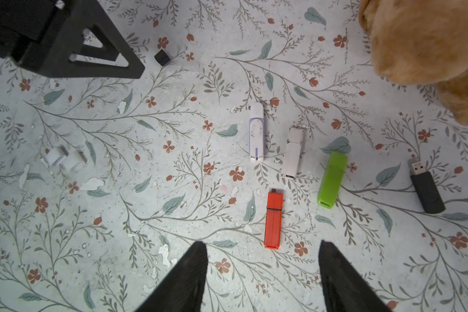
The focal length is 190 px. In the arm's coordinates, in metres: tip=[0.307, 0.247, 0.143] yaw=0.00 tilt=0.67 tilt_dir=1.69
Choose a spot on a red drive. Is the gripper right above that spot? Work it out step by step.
Red drive: pixel (273, 220)
Going straight down, the gripper lands at: (274, 217)
Error right in the picture ≈ -0.002 m
Error up in the picture ≈ -0.003 m
Picture right, in the arm's axes = (cos(yaw), sin(yaw)) = (cos(0.00), sin(0.00)) = (1.000, 0.000)
Picture up, in the arm's axes = (-sin(yaw), cos(yaw)) = (0.000, 1.000)
Move = error right × picture right + error up × picture up = -0.002 × (1.000, 0.000) + (-0.003) × (0.000, 1.000) = (-0.002, -0.003) m
New position = tip + move = (0.307, 0.247) + (-0.002, -0.003) = (0.305, 0.244) m
Length of the move = √((-0.002)² + (-0.003)²) = 0.004 m
Lined up (within 0.02 m)? 0.004 < 0.02, so yes
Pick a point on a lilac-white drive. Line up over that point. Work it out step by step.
Lilac-white drive: pixel (256, 132)
Going straight down, the gripper lands at: (274, 217)
Error right in the picture ≈ -0.021 m
Error up in the picture ≈ 0.088 m
Picture right, in the arm's axes = (cos(yaw), sin(yaw)) = (cos(0.00), sin(0.00)) = (1.000, 0.000)
Picture up, in the arm's axes = (-sin(yaw), cos(yaw)) = (0.000, 1.000)
Move = error right × picture right + error up × picture up = -0.021 × (1.000, 0.000) + 0.088 × (0.000, 1.000) = (-0.021, 0.088) m
New position = tip + move = (0.307, 0.247) + (-0.021, 0.088) = (0.286, 0.335) m
Length of the move = √((-0.021)² + 0.088²) = 0.090 m
Lined up to begin with (within 0.02 m)? 0.090 ≥ 0.02, so no
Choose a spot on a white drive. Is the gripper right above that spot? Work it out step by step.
White drive: pixel (294, 152)
Going straight down, the gripper lands at: (274, 217)
Error right in the picture ≈ 0.023 m
Error up in the picture ≈ 0.067 m
Picture right, in the arm's axes = (cos(yaw), sin(yaw)) = (cos(0.00), sin(0.00)) = (1.000, 0.000)
Picture up, in the arm's axes = (-sin(yaw), cos(yaw)) = (0.000, 1.000)
Move = error right × picture right + error up × picture up = 0.023 × (1.000, 0.000) + 0.067 × (0.000, 1.000) = (0.023, 0.067) m
New position = tip + move = (0.307, 0.247) + (0.023, 0.067) = (0.330, 0.314) m
Length of the move = √(0.023² + 0.067²) = 0.071 m
Lined up (within 0.02 m)? 0.071 ≥ 0.02, so no
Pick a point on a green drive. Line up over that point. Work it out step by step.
Green drive: pixel (332, 178)
Going straight down, the gripper lands at: (274, 217)
Error right in the picture ≈ 0.064 m
Error up in the picture ≈ 0.039 m
Picture right, in the arm's axes = (cos(yaw), sin(yaw)) = (cos(0.00), sin(0.00)) = (1.000, 0.000)
Picture up, in the arm's axes = (-sin(yaw), cos(yaw)) = (0.000, 1.000)
Move = error right × picture right + error up × picture up = 0.064 × (1.000, 0.000) + 0.039 × (0.000, 1.000) = (0.064, 0.039) m
New position = tip + move = (0.307, 0.247) + (0.064, 0.039) = (0.371, 0.286) m
Length of the move = √(0.064² + 0.039²) = 0.075 m
Lined up to begin with (within 0.02 m)? 0.075 ≥ 0.02, so no
